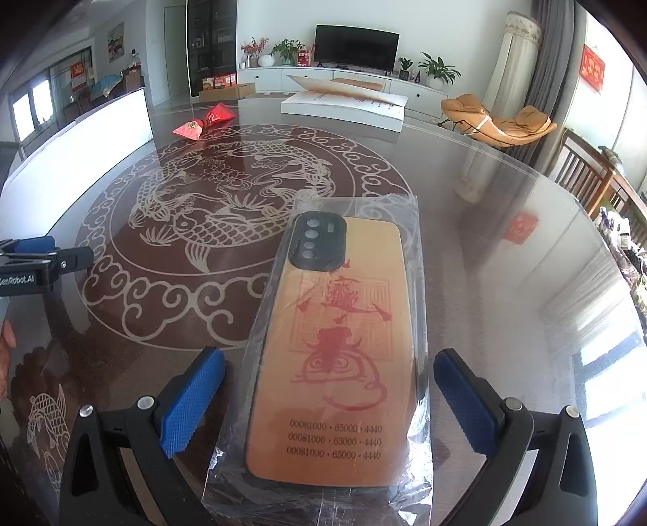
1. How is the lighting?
The room is brightly lit, with shiny reflections on the tabletop.
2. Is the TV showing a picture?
No, its screen is dark.
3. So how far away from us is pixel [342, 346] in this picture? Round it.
Maybe 4 inches.
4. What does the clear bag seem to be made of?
Thin transparent plastic
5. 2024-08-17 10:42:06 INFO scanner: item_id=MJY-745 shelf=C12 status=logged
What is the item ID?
The item ID is MJY-745.
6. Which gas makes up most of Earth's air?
Nitrogen makes up most of Earth's air.
